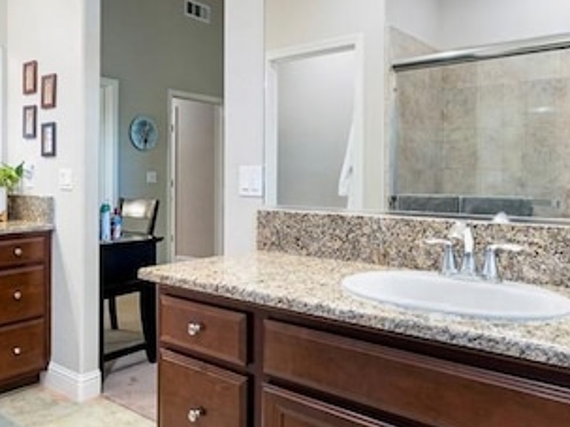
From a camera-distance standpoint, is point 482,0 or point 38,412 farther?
point 38,412

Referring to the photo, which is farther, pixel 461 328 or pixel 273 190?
pixel 273 190

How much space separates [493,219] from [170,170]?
452 centimetres

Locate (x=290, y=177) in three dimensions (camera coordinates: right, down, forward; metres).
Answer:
(0.01, -0.14, 1.99)

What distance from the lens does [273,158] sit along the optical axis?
202cm

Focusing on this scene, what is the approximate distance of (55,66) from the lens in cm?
285

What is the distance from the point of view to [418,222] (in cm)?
168

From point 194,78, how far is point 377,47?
4.46 metres

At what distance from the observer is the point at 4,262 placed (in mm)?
2670

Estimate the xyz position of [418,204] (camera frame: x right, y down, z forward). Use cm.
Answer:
(41, -3, 172)

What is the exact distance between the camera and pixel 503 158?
1563mm

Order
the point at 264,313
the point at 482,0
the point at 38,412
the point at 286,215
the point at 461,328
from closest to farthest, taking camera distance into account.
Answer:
the point at 461,328, the point at 264,313, the point at 482,0, the point at 286,215, the point at 38,412

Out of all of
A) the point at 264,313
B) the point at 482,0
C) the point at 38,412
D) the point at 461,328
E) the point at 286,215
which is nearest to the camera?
the point at 461,328

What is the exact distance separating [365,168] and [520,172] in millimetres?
474

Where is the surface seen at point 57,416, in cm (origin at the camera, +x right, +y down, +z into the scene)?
(-114, 101, 259)

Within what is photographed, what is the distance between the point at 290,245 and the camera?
1960mm

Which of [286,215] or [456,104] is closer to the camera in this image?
[456,104]

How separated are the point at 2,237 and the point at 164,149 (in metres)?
3.05

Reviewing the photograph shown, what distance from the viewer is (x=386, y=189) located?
1780mm

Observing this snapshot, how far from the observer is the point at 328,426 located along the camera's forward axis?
1227mm

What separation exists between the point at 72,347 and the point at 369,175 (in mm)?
1946

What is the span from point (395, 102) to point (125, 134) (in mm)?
3904

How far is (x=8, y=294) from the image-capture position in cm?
269
